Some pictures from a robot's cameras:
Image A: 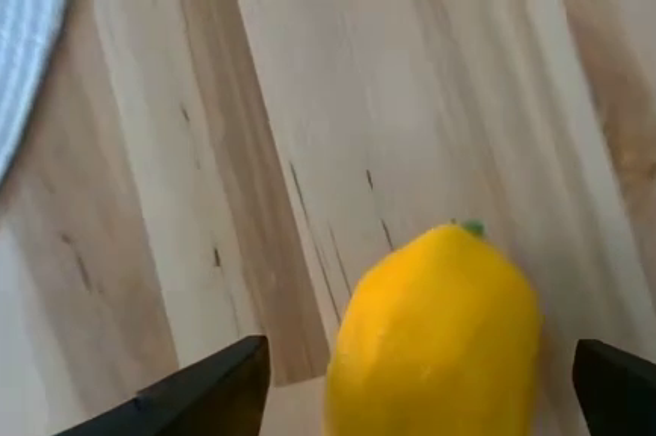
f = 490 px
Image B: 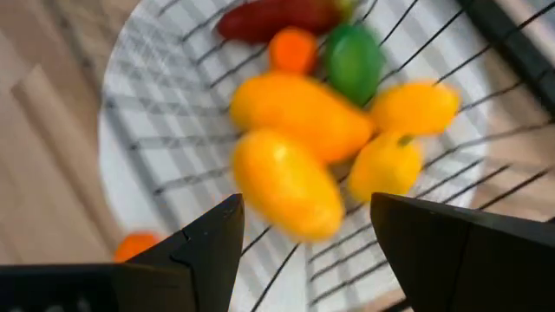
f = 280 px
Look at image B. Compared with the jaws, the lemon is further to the right in the image.
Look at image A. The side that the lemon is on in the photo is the right.
